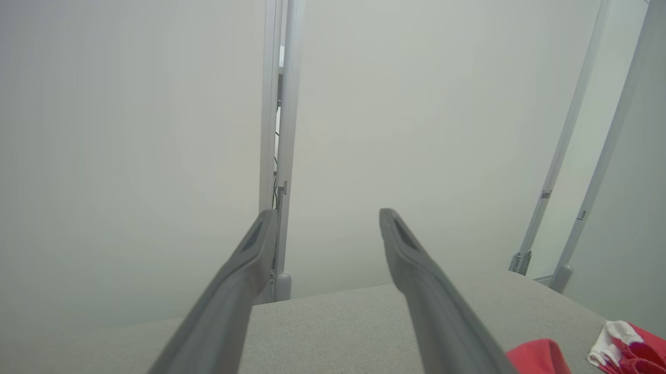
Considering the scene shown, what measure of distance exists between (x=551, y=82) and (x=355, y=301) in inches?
37.49

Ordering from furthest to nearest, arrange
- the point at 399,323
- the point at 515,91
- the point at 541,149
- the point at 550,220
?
the point at 550,220 → the point at 541,149 → the point at 515,91 → the point at 399,323

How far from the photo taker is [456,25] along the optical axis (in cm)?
63.9

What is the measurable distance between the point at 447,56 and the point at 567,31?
0.49 m

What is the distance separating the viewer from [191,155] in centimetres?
52.3

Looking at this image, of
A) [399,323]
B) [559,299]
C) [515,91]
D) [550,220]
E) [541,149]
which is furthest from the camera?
[550,220]

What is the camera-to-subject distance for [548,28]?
2.417 ft

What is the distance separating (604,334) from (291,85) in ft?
2.42

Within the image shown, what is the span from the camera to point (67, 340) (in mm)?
304

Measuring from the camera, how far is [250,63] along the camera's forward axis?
0.51 m

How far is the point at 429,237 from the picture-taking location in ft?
2.77

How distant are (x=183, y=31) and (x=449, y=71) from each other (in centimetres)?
62.8

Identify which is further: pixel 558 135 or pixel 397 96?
pixel 558 135

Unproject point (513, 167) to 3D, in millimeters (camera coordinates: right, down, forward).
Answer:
(624, -110, 869)

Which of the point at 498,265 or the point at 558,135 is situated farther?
the point at 498,265

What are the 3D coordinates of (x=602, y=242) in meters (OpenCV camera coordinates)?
(1.009, 0.167, 0.907)

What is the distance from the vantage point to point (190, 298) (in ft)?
2.03

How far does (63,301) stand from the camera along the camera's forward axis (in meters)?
0.52

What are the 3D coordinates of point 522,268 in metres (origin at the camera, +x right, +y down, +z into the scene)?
(0.799, 0.299, 1.056)

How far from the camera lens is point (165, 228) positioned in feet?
1.80

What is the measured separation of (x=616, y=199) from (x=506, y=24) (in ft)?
2.50

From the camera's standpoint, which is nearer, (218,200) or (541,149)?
(218,200)

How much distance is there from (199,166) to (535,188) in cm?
112.5
